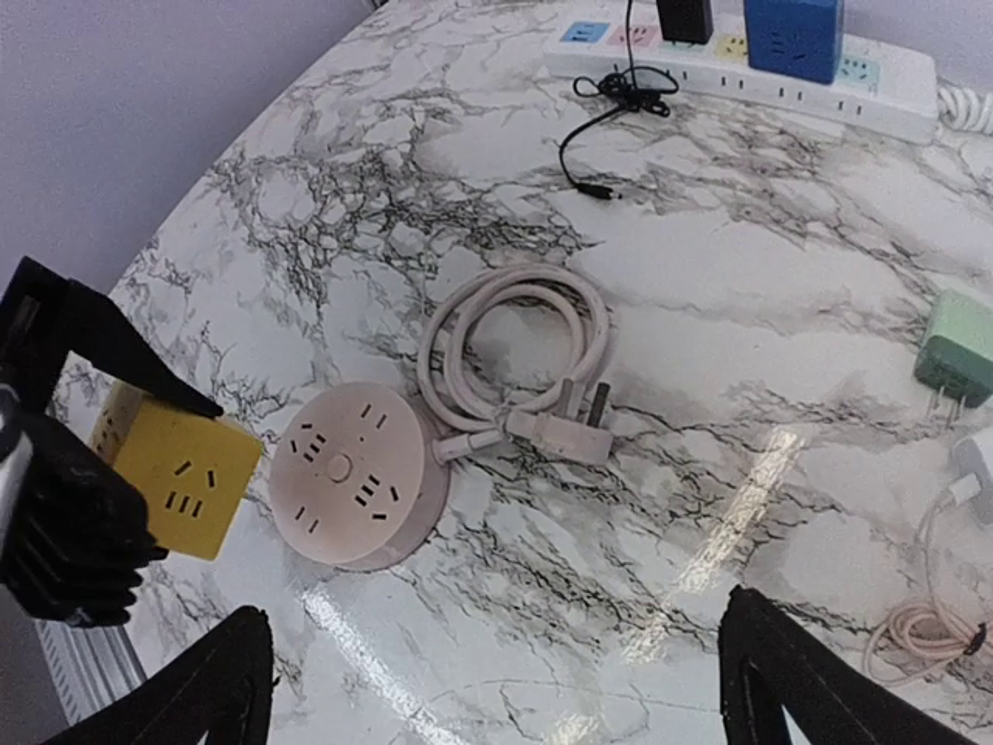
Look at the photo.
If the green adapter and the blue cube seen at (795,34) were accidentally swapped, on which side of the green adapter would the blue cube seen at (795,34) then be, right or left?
Right
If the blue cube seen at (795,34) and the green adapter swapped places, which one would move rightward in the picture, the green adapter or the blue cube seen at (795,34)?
The blue cube
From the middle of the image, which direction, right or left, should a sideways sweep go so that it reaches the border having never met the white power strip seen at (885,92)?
Left
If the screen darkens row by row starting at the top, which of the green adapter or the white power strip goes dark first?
The white power strip
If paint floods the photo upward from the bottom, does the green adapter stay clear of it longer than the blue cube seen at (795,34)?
No
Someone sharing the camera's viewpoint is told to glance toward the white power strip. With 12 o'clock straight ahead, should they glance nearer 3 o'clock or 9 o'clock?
3 o'clock
